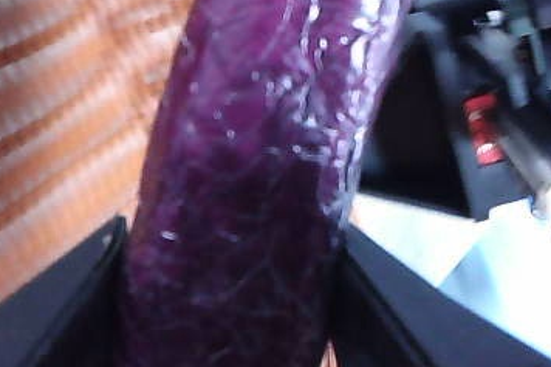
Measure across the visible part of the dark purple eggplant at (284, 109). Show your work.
Real span ≈ 2.9 cm
Edge pixels: (169, 80), (367, 130)
Span in the image = √((367 − 169)² + (130 − 80)²) = 204 px
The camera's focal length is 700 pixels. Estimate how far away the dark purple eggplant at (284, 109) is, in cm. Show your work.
Distance = focal length × real span ÷ span in the image = 700 × 2.9 ÷ 204 = 10.0 cm
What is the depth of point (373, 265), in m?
0.096
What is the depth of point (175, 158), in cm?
9.8
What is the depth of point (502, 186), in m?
0.218
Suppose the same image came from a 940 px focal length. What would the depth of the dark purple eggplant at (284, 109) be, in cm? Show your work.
Distance = focal length × real span ÷ span in the image = 940 × 2.9 ÷ 204 = 13.4 cm
